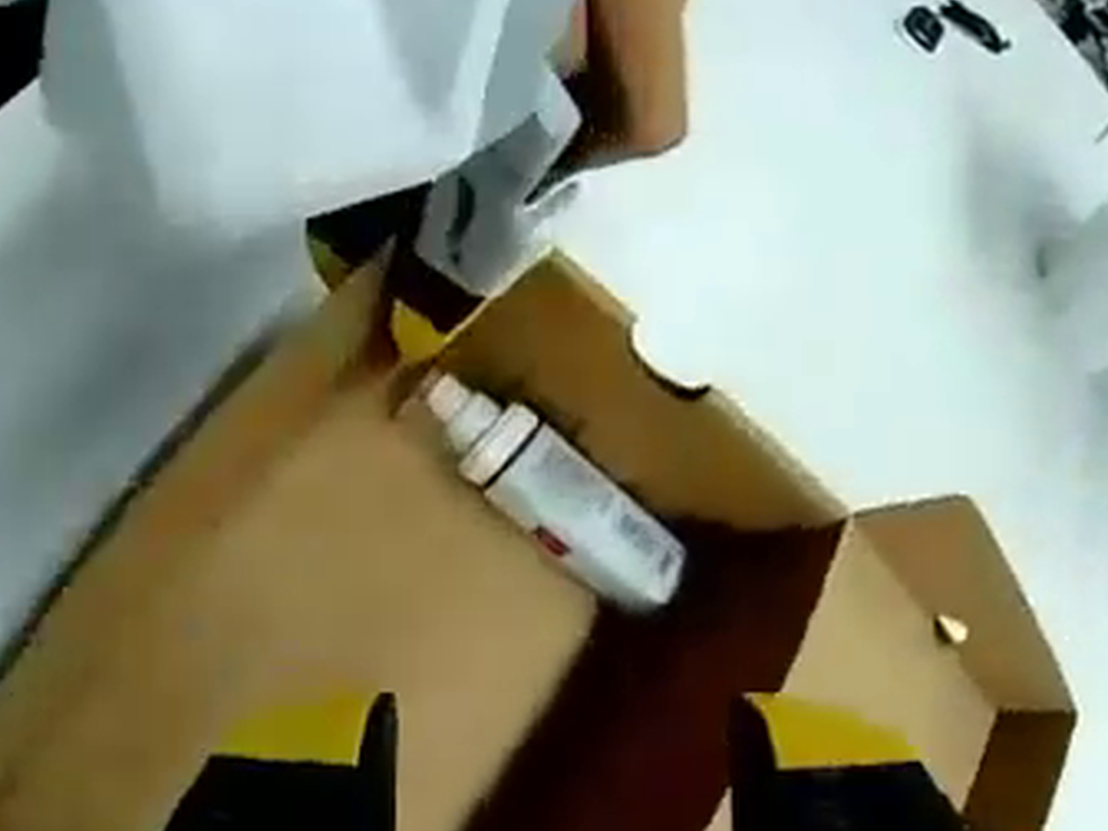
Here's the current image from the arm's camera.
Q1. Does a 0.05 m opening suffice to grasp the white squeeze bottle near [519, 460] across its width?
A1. Yes.

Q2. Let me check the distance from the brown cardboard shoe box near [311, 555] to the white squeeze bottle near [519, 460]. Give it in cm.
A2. 8.0 cm.

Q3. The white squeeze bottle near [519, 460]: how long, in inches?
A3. 4.6 in.

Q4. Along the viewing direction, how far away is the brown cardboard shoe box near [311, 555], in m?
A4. 0.229 m.

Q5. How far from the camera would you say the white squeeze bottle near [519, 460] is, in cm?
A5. 24.1 cm.

